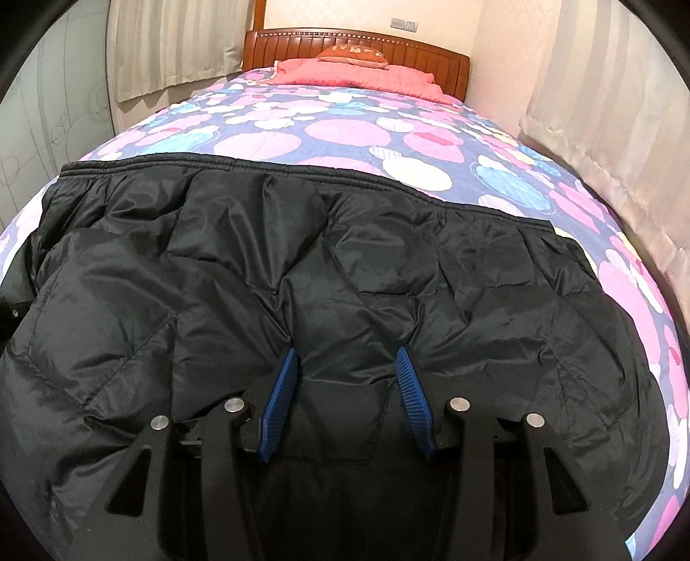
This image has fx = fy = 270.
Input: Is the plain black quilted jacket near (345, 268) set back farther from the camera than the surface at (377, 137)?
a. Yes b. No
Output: b. No
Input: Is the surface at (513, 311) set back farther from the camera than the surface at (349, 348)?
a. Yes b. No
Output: a. Yes
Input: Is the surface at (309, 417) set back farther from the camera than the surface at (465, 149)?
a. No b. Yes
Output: a. No
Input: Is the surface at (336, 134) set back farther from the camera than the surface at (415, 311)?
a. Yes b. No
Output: a. Yes
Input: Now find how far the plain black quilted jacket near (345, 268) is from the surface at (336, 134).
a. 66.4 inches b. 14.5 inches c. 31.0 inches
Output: b. 14.5 inches
